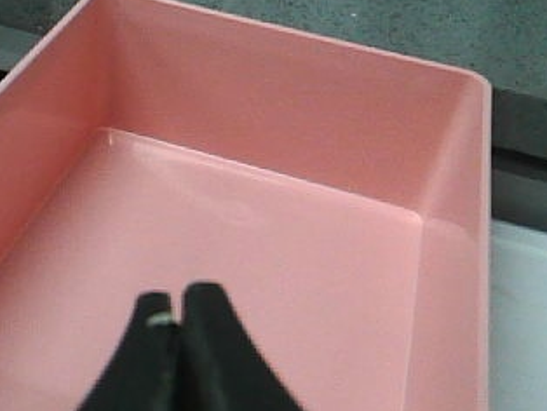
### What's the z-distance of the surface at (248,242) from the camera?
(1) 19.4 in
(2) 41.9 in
(1) 19.4 in

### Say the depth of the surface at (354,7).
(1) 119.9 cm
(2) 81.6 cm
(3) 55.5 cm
(3) 55.5 cm

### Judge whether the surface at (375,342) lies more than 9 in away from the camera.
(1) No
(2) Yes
(2) Yes

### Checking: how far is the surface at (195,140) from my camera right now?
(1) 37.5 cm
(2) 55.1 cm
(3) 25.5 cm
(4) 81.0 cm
(2) 55.1 cm

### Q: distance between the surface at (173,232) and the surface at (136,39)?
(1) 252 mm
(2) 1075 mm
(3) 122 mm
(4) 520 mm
(3) 122 mm

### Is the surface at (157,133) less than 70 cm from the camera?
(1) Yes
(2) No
(1) Yes

